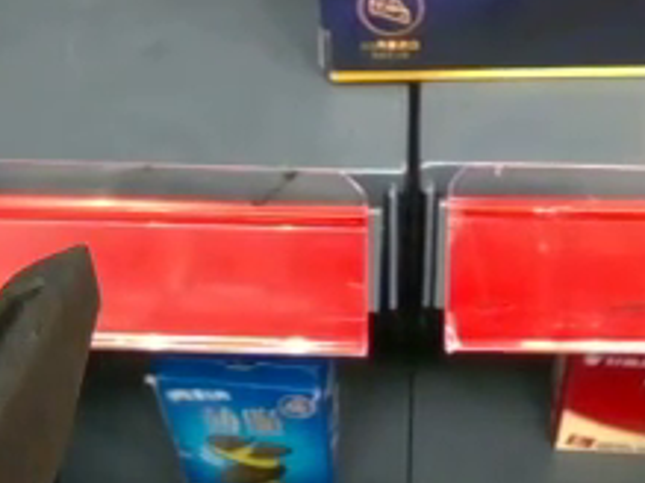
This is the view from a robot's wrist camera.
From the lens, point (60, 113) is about 26.6 cm away.
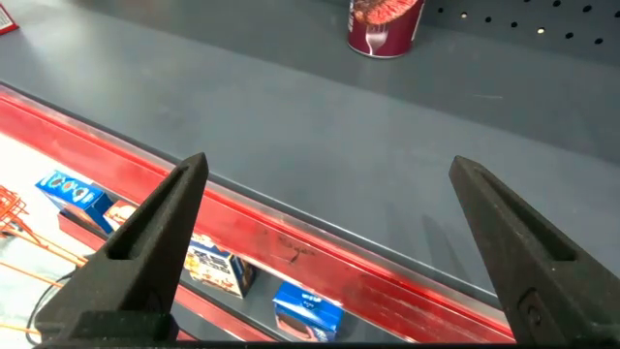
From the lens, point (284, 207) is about 17.6 cm away.
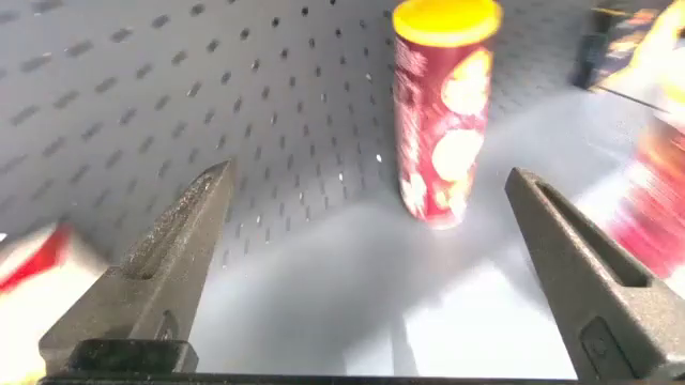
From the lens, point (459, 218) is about 35.9 cm away.
